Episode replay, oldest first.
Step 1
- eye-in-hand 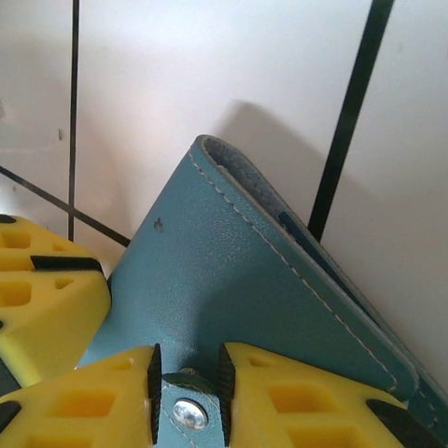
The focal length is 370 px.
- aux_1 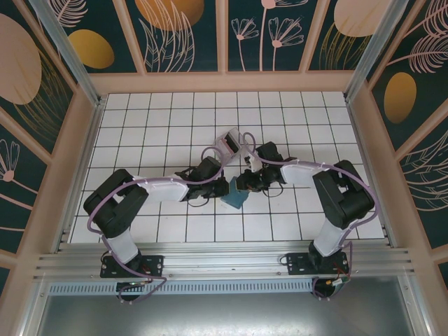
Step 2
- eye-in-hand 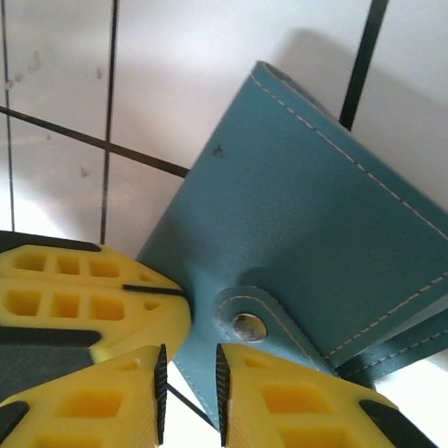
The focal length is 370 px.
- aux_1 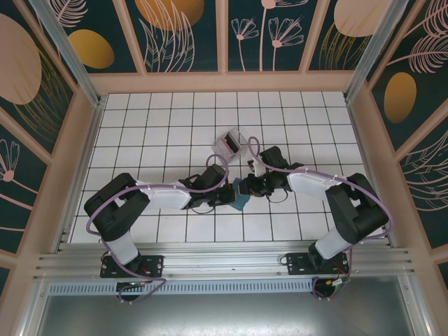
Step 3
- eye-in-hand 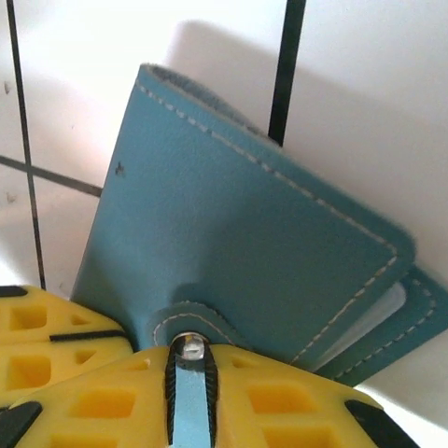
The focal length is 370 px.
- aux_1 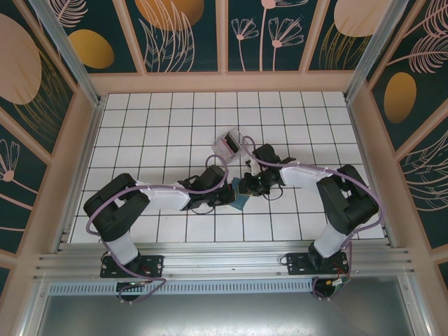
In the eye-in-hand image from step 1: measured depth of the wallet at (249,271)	0.080 m.
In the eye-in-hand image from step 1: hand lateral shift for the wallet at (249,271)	Right by 0.012 m.
